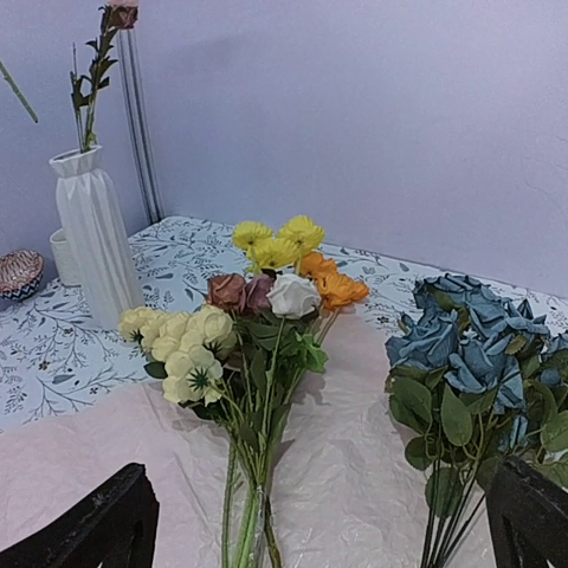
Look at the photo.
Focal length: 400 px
Right or left? Which way must the white ribbed vase be moved for it to appear horizontally centred in the photo?
(A) left
(B) right
Answer: B
which way does the white ribbed vase need to move to get to the pink wrapping paper at [347, 496]? left or right?
(A) left
(B) right
Answer: B
If the gripper's fingertips can travel only 0.19 metres, is the orange flower at [340, 290] out of reach?
(A) No
(B) Yes
Answer: B
Relative to the pink wrapping paper at [347, 496], is the yellow flower at [250, 233] on the left or the right in the image?
(A) left
(B) right
Answer: A
Quick one: is the orange flower at [340, 290] farther from the lens than the pink wrapping paper at [347, 496], or closer?
(A) farther
(B) closer
Answer: A
